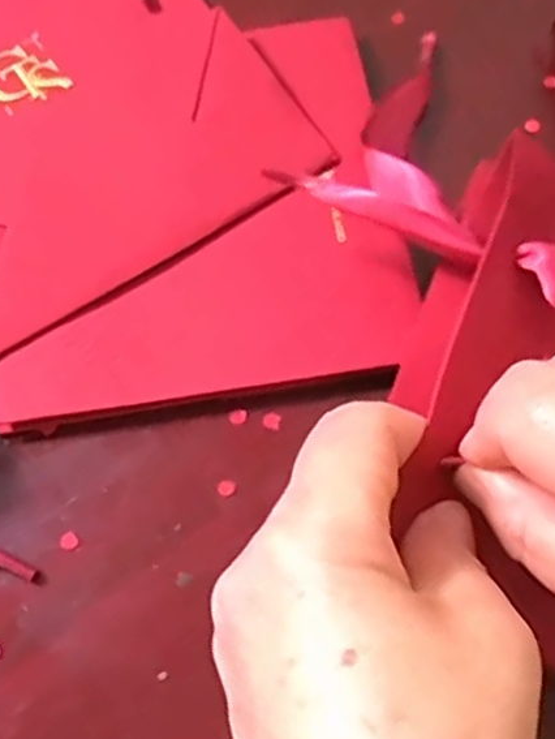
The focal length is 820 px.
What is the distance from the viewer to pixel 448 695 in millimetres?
145

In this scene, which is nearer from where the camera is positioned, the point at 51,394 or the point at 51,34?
the point at 51,394

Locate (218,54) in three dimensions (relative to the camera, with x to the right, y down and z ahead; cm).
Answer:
(-2.0, -10.8, 30.2)

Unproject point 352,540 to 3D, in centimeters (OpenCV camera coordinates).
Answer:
(1.5, 3.5, 16.3)

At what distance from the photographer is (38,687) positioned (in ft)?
0.760

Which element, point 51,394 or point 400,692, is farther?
point 51,394

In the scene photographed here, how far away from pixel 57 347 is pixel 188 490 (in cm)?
6.1

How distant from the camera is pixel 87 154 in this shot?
0.290m

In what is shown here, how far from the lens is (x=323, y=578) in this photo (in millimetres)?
158

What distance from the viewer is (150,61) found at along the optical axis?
30.5cm

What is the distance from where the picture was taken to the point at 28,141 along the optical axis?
29.5 cm

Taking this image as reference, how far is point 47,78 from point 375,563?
227mm

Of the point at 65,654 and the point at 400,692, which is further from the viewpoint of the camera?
the point at 65,654

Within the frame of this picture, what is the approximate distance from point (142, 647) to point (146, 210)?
5.56 inches

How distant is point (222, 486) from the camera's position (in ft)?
0.840

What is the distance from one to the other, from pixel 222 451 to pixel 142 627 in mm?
59

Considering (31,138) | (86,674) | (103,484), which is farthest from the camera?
(31,138)

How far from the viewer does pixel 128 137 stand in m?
0.291

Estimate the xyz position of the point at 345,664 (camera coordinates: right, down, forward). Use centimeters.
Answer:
(1.3, 5.6, 14.9)

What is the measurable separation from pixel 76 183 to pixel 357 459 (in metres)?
0.158

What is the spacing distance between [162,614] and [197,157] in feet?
0.497

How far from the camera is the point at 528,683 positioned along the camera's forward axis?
0.516 ft

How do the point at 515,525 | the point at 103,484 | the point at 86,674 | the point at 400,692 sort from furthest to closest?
the point at 103,484 > the point at 86,674 > the point at 515,525 > the point at 400,692
